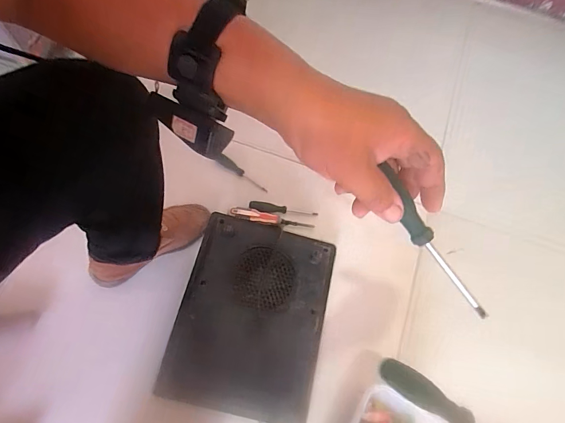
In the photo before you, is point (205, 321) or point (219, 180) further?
point (219, 180)

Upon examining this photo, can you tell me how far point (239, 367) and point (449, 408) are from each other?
434 millimetres

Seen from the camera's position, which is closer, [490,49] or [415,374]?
[415,374]

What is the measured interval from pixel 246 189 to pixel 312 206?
0.177 metres

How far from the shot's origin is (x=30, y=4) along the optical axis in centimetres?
25.9

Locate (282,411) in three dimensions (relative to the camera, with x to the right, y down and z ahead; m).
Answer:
(0.000, 0.339, 0.620)

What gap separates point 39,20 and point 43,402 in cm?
65.4

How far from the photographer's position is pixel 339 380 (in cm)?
69.1

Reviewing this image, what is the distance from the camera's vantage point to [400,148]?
262mm

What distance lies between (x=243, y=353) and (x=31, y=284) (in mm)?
437

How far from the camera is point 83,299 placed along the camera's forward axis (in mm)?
724

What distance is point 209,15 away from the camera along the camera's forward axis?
256mm

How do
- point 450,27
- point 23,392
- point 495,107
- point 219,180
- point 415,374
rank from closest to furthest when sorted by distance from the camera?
point 415,374
point 23,392
point 219,180
point 450,27
point 495,107

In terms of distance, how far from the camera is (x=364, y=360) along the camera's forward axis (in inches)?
27.52

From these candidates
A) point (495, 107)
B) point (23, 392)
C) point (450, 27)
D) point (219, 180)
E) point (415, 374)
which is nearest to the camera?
point (415, 374)

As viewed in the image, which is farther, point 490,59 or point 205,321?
point 490,59

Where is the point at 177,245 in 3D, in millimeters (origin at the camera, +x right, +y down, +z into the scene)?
(-214, 69, 748)

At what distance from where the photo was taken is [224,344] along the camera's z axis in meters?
0.660

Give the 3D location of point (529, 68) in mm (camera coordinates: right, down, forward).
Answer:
(878, -508, 1301)

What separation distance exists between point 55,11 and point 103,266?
512mm

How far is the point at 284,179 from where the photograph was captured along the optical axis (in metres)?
0.924

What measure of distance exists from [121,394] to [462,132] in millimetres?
1585

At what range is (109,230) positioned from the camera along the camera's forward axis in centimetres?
53.1
